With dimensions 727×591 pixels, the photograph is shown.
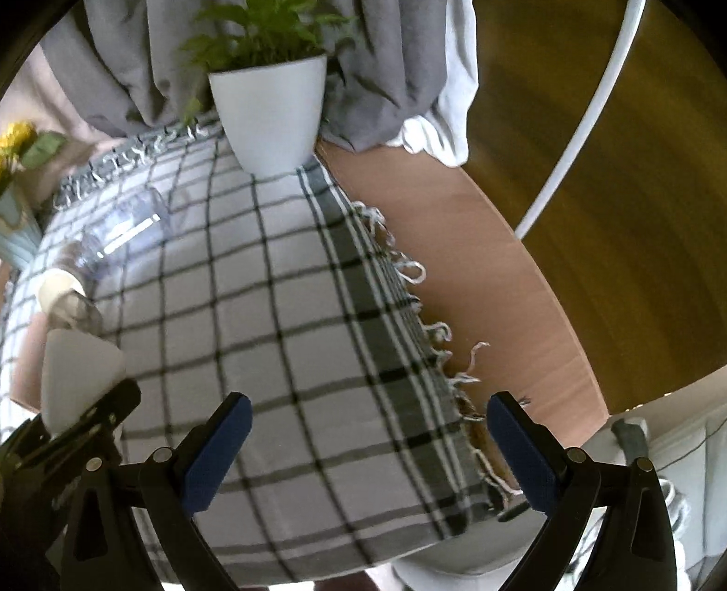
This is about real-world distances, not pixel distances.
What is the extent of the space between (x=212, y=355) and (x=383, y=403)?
14.6 centimetres

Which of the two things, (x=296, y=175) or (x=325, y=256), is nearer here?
(x=325, y=256)

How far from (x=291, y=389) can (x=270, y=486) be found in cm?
7.7

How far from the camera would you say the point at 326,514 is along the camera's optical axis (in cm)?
15.7

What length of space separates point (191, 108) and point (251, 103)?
0.076 meters

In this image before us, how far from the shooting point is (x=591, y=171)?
0.628ft

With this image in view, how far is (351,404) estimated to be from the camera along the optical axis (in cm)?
20.2

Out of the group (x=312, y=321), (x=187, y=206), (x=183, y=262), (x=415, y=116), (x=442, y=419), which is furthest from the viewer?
(x=415, y=116)

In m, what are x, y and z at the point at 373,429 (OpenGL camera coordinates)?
(0.007, -0.098, -0.193)

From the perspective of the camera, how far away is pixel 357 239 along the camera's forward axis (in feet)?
0.912

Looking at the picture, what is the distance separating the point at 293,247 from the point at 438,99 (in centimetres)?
30.8

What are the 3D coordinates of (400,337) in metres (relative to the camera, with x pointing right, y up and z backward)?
(0.031, -0.035, -0.232)

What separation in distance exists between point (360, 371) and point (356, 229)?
141 mm

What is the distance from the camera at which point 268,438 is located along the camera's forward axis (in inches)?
7.20

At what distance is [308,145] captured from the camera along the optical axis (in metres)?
0.330

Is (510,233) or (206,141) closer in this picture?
(510,233)

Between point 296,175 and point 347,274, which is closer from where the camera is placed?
point 347,274

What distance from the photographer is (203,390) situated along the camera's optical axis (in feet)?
0.640

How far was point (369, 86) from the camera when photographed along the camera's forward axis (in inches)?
12.35

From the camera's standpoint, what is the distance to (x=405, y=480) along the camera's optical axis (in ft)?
0.571

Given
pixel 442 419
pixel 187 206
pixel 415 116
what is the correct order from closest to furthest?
pixel 442 419, pixel 187 206, pixel 415 116

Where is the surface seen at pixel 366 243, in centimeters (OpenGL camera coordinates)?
(0.3, 5.1, -27.5)

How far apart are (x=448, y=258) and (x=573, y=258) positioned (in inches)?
5.67
